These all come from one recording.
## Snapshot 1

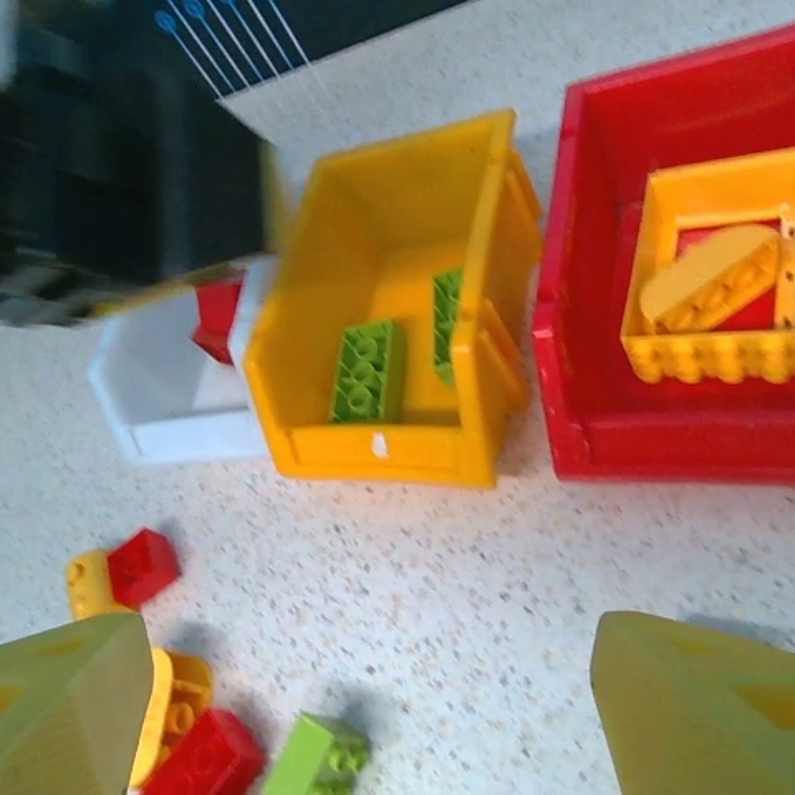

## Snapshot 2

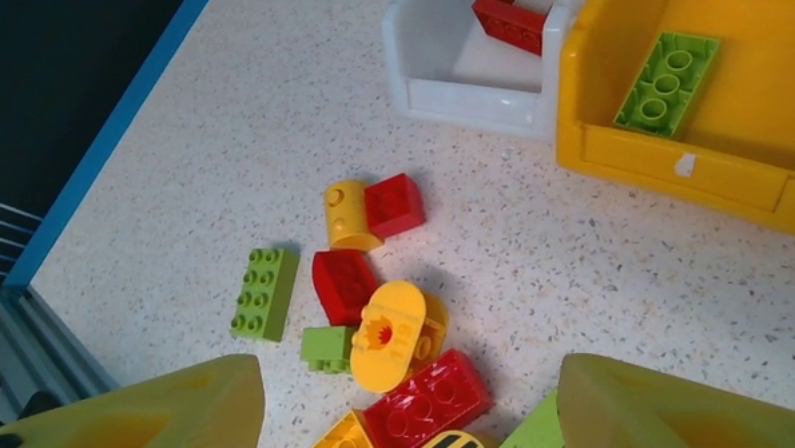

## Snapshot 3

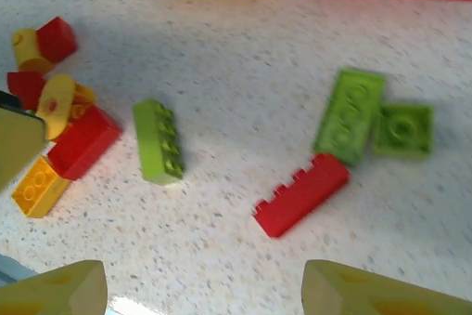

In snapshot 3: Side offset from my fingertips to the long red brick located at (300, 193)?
63 mm to the right
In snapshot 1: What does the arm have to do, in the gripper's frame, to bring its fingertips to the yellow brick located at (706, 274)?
142 mm to the right, 2 mm up, 197 mm forward
